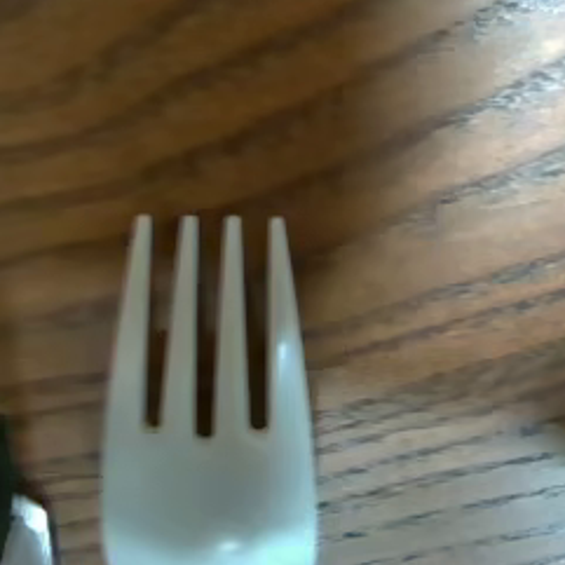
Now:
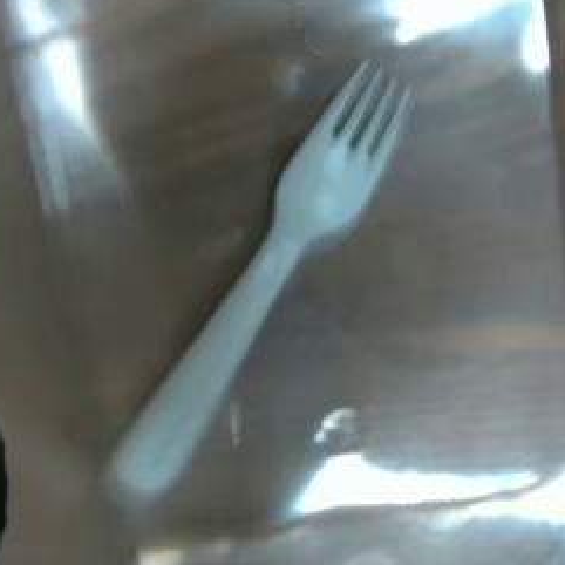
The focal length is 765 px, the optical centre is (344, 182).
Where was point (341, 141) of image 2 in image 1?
out of view
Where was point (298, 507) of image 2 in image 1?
out of view
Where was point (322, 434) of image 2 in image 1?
out of view
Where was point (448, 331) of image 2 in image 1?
out of view
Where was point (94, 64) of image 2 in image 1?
out of view
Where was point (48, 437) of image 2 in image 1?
out of view
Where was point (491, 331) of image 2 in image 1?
out of view
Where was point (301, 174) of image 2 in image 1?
out of view
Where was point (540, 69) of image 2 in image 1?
out of view
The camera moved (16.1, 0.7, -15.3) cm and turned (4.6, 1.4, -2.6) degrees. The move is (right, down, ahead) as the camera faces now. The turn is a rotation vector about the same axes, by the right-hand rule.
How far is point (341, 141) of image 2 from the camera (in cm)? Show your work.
Same point in image 1: out of view, so can't triangulate
Depth ≈ 23.9 cm
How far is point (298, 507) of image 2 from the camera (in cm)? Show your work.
Same point in image 1: out of view, so can't triangulate
Depth ≈ 26.5 cm
